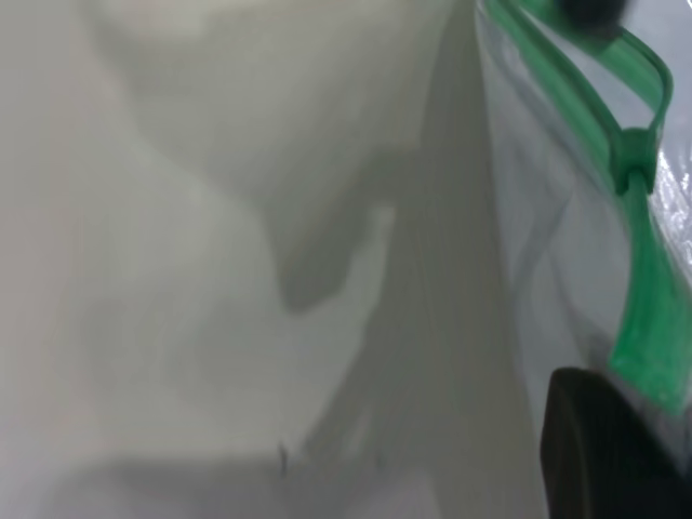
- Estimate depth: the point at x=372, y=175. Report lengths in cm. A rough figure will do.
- Roughly 22 centimeters from the viewpoint.
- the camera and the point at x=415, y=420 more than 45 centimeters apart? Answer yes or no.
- no
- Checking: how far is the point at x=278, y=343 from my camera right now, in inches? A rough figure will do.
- Maybe 8 inches.
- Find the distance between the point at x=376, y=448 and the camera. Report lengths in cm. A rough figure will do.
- I'd say 20 centimeters.
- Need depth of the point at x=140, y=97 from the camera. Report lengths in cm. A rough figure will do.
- Around 23 centimeters.
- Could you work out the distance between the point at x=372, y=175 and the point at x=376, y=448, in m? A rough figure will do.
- Estimated: 0.09 meters.
